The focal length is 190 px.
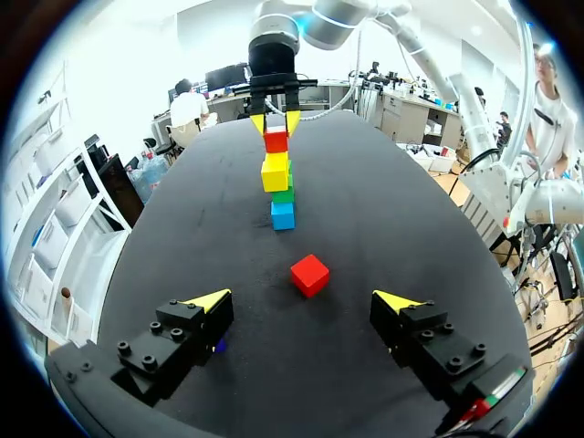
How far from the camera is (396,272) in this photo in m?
0.22

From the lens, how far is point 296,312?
0.632 ft

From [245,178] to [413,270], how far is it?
347 mm

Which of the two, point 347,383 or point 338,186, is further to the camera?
point 338,186

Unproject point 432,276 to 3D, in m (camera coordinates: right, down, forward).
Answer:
(0.175, 0.070, 0.207)

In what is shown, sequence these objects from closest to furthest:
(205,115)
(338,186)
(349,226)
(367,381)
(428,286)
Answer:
(367,381) < (428,286) < (349,226) < (338,186) < (205,115)

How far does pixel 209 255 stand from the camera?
0.814 ft

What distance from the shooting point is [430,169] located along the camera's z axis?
1756 millimetres

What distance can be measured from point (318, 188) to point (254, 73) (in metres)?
0.23

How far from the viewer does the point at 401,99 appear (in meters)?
1.44

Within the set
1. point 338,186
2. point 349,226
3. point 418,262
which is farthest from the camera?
point 338,186

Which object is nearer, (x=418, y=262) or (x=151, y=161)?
(x=418, y=262)

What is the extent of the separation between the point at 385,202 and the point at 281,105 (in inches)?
102.18

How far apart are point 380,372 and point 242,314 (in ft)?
0.53

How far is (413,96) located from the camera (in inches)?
73.43

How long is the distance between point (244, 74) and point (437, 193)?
2912 millimetres

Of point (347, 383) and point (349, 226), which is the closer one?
point (347, 383)

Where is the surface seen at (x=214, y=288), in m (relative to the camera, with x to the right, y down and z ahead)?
(-0.106, 0.081, 0.212)

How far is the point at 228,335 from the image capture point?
17.2 cm

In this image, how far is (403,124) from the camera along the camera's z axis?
163.7 centimetres

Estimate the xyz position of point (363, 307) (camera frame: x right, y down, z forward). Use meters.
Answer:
(0.070, 0.094, 0.191)

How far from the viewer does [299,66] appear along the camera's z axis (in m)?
2.06

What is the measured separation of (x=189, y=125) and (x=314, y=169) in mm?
1910
